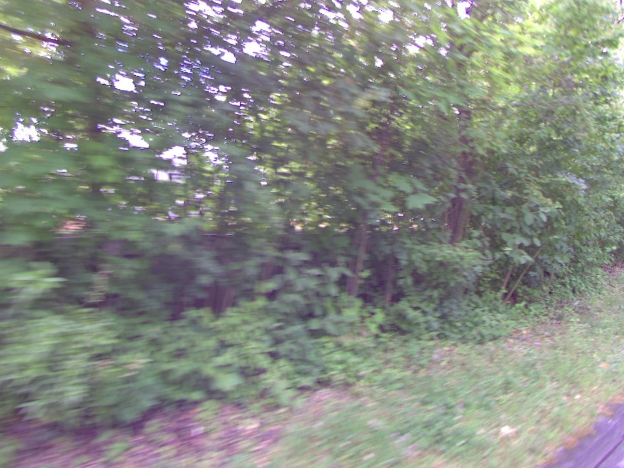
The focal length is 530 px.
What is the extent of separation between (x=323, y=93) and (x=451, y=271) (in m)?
2.82

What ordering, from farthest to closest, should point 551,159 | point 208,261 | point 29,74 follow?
1. point 551,159
2. point 208,261
3. point 29,74

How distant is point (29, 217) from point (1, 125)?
501mm

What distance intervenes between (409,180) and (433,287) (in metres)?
1.22

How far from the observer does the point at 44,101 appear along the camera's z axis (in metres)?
2.72

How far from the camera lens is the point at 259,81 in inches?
130

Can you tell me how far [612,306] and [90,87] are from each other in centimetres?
844

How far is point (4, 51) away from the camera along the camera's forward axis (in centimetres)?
273

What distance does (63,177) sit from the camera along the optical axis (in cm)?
302

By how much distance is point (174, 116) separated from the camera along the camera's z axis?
300 centimetres

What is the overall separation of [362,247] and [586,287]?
6.75 metres

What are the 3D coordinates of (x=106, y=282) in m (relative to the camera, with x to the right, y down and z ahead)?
(-1.72, 0.39, 4.25)

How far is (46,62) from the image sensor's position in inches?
96.3

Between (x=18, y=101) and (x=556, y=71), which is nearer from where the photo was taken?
(x=18, y=101)

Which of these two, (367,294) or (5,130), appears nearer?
(5,130)

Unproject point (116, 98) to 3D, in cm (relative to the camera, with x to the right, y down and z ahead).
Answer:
(-114, -76, 295)

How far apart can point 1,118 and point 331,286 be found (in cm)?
375

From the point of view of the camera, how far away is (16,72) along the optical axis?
2287 millimetres

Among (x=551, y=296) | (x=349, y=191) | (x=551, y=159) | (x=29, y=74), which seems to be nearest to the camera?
(x=29, y=74)

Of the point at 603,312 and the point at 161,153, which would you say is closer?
the point at 161,153

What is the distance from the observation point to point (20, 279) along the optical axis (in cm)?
290

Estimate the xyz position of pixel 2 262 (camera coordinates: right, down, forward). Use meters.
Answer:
(-1.65, 0.15, 2.63)

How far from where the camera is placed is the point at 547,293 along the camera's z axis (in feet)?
29.5
